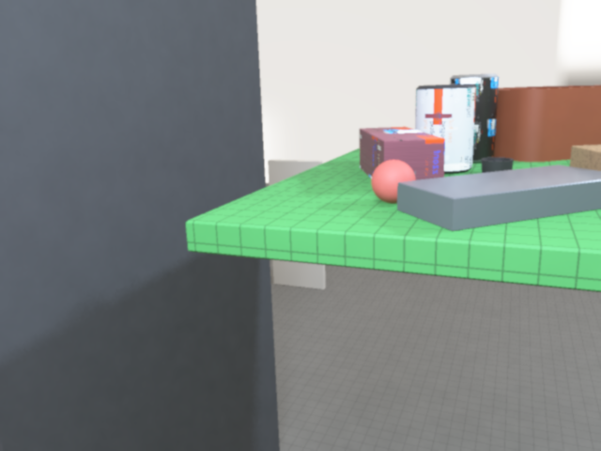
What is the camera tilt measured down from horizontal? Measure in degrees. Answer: 15°
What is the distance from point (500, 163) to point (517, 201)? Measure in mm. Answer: 233 millimetres
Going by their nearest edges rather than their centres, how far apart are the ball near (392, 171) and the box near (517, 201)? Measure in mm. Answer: 8 millimetres
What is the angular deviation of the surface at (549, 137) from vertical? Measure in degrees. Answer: 0°
